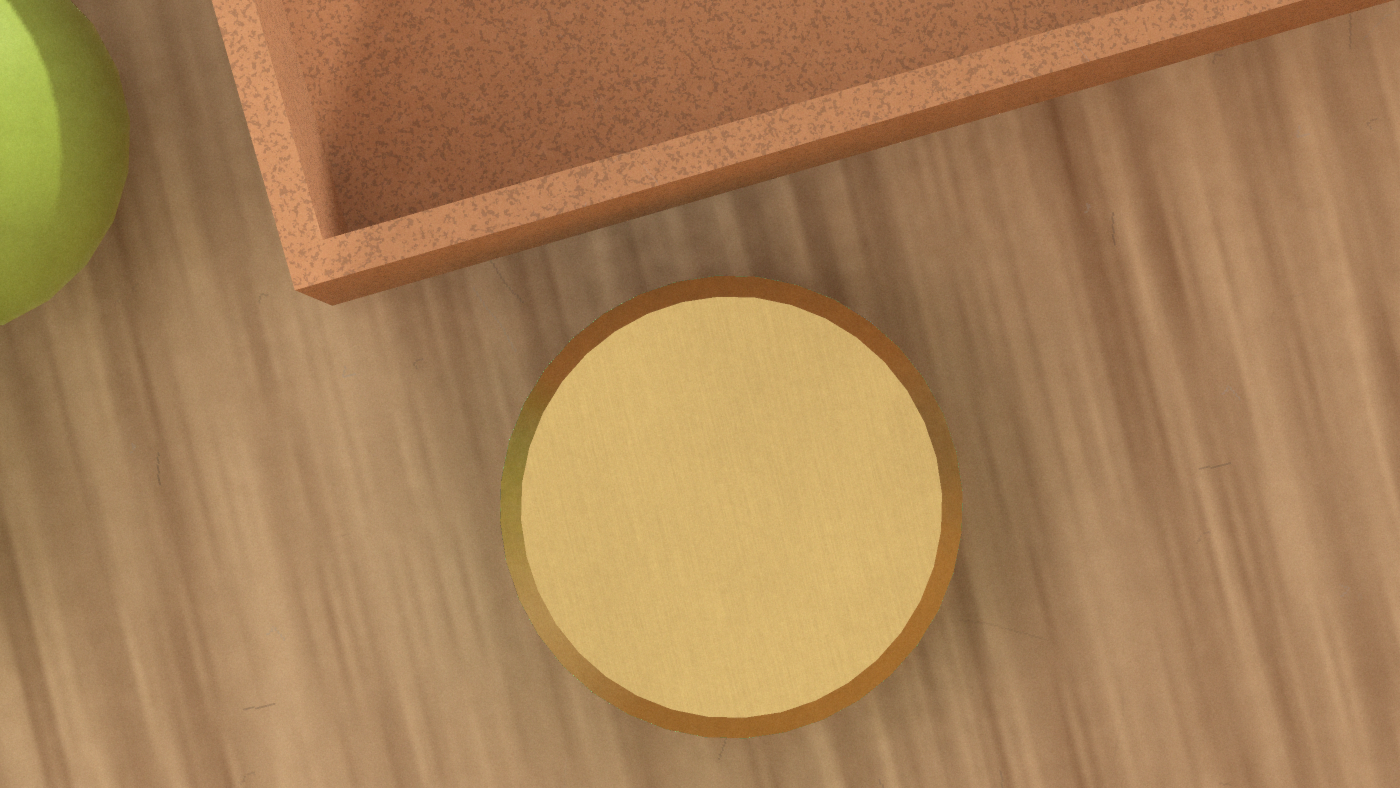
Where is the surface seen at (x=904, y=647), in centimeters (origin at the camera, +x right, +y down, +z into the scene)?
(3.7, 4.6, 77.1)

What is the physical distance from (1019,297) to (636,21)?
0.090 metres

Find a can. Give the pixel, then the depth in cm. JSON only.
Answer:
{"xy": [731, 506], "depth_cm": 76.9}

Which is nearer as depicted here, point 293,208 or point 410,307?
point 293,208

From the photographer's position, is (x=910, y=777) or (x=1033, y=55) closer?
(x=1033, y=55)

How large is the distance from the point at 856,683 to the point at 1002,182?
0.341 feet

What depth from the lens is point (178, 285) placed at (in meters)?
0.804

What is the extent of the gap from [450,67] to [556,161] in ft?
0.089

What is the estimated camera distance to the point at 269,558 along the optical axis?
2.636 feet

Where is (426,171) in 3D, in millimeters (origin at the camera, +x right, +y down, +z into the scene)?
(-52, -42, 802)

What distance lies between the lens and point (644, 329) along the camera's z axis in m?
0.769

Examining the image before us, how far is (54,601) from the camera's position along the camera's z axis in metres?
0.803

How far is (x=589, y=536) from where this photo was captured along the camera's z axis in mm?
769

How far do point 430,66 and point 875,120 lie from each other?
11.0 cm

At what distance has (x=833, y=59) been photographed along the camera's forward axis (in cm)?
80.2

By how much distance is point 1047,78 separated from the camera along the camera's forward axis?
743mm

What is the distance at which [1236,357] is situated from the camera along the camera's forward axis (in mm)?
804

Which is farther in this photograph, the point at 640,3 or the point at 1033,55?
the point at 640,3
